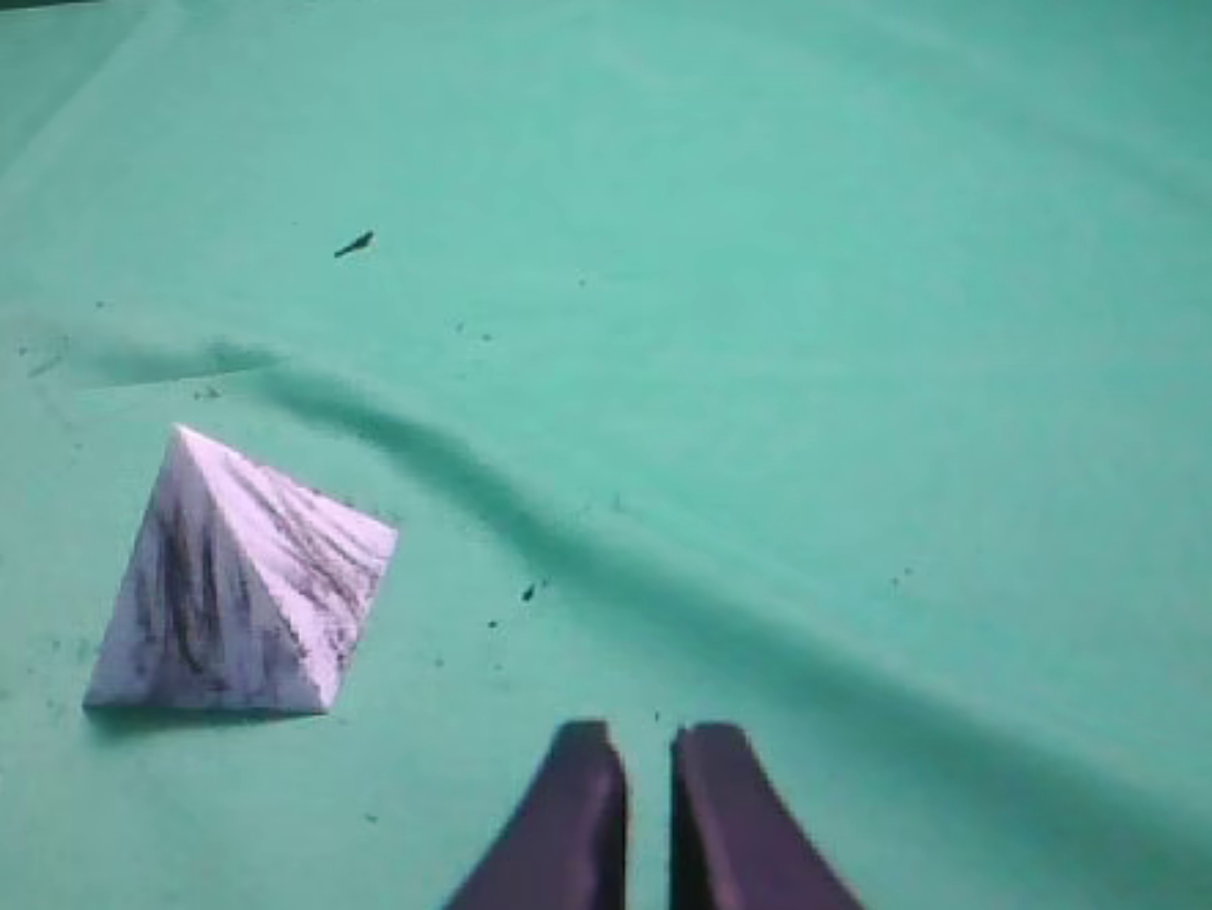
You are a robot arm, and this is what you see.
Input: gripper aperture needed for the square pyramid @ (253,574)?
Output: Around 2.1 inches.
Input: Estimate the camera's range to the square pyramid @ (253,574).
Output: Around 11.8 inches.
